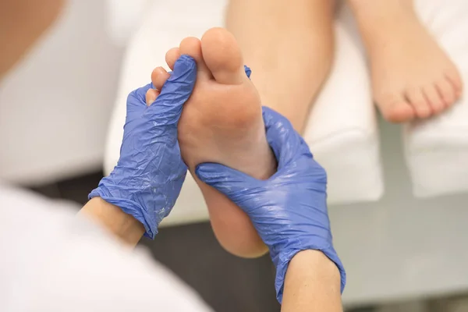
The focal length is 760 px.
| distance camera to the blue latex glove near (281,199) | 69.2 cm |
